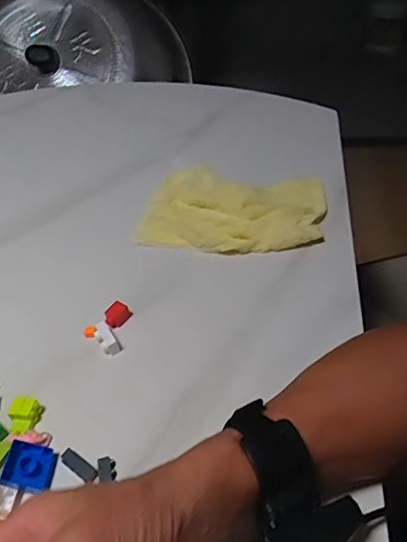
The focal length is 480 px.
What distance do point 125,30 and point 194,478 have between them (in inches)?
40.94

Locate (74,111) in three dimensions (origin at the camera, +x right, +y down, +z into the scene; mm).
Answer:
(-212, -261, 782)

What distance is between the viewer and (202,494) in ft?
0.875

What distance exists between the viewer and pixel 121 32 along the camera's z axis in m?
1.062

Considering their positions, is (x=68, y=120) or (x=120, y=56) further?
(x=120, y=56)

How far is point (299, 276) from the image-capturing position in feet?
1.734

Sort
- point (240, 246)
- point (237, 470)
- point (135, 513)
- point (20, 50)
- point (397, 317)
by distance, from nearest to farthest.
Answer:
point (135, 513)
point (237, 470)
point (240, 246)
point (397, 317)
point (20, 50)

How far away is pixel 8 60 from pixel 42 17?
0.439 ft

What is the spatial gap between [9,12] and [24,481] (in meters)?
1.023

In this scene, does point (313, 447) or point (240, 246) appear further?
point (240, 246)

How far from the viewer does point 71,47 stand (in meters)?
1.038

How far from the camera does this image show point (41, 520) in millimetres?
256

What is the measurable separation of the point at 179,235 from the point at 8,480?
300 millimetres

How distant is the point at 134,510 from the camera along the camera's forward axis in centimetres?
24.7

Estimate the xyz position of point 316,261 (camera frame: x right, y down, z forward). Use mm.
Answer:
(125, -11, 533)

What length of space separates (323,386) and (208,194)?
0.325 metres

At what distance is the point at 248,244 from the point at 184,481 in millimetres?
313

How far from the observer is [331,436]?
30.8 cm

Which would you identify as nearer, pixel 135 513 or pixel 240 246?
pixel 135 513

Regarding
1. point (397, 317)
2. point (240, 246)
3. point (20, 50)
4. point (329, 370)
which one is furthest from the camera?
point (20, 50)

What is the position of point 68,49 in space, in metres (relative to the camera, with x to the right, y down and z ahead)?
(-0.294, -0.483, 1.033)

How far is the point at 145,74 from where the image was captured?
3.488 feet

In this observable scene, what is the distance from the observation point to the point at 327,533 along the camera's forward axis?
0.955 feet
